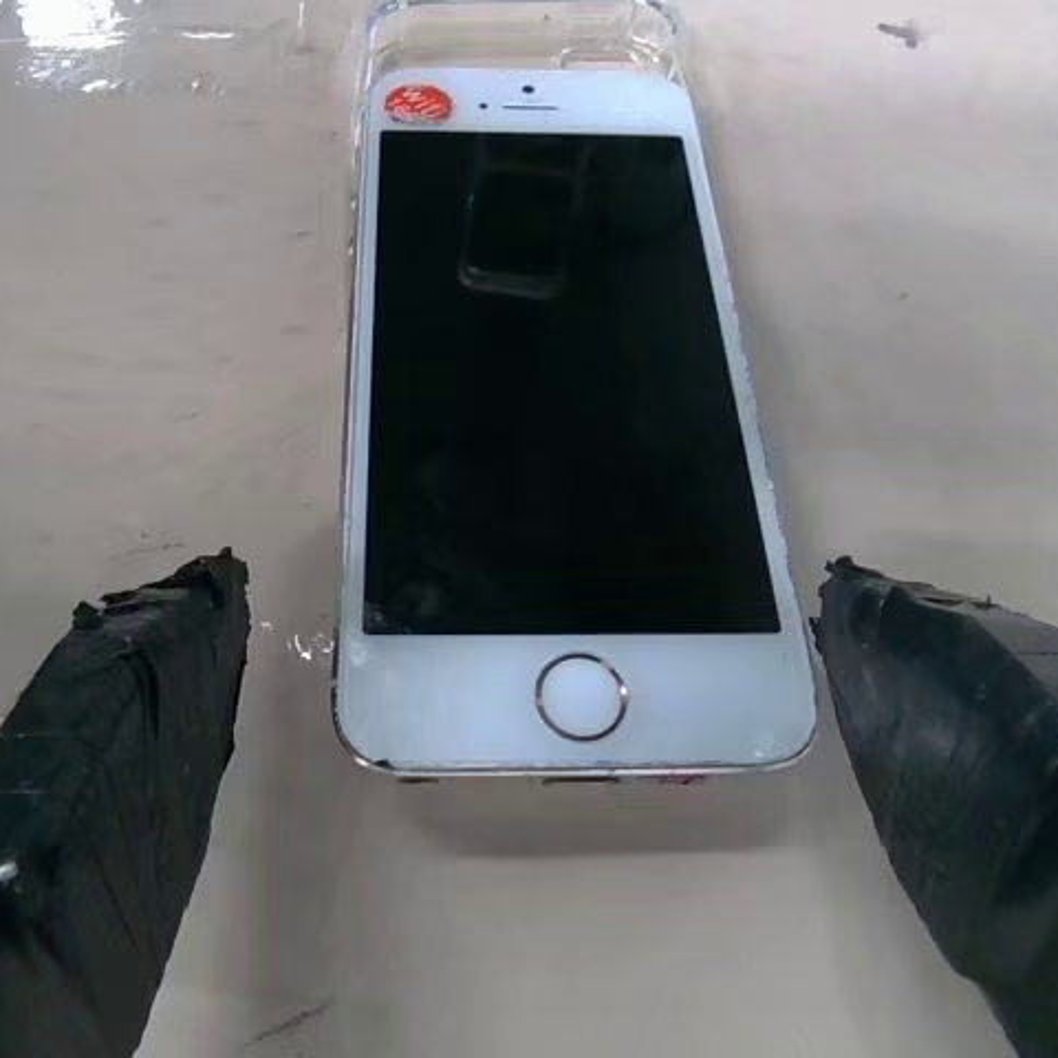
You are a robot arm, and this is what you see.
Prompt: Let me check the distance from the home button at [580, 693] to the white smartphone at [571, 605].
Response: 1.0 centimetres.

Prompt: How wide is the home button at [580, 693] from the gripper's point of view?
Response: 1.0 centimetres.

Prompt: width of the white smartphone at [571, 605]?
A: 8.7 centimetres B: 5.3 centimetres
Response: B

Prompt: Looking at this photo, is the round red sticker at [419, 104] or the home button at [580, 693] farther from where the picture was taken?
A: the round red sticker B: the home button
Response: A

